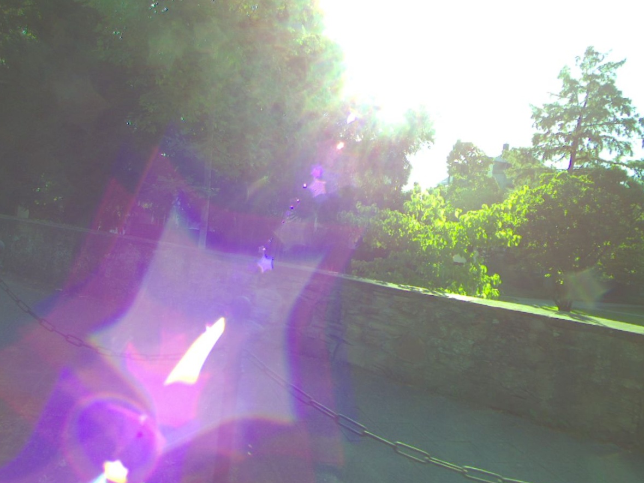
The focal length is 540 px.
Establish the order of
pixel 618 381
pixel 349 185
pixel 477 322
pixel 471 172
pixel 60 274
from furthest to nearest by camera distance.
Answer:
pixel 471 172, pixel 349 185, pixel 60 274, pixel 477 322, pixel 618 381

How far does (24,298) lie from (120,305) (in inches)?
48.1

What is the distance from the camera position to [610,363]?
14.6 feet

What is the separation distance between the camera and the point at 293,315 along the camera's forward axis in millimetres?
5820

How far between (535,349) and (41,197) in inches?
461

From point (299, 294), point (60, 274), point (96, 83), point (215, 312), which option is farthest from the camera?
point (96, 83)

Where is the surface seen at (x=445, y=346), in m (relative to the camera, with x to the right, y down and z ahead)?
(1.10, 0.92, 5.03)

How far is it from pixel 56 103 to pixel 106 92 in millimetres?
1145

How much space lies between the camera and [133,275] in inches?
279

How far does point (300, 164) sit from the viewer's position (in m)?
19.5

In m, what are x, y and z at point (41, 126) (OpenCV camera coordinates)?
(-6.43, -2.53, 11.78)

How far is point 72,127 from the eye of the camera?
12128mm

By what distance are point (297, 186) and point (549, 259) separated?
2039cm

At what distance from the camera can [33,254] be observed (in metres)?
8.14

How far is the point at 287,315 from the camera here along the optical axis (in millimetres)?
5911

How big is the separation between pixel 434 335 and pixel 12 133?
11099 mm

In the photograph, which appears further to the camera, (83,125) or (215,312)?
(83,125)

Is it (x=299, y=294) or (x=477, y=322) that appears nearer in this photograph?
(x=477, y=322)

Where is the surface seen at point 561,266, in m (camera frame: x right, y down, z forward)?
(13.71, 1.39, 32.44)

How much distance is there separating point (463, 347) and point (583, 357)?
0.92 m

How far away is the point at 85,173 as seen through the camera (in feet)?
40.5

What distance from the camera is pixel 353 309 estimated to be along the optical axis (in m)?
5.51

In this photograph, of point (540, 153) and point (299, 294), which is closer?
point (299, 294)
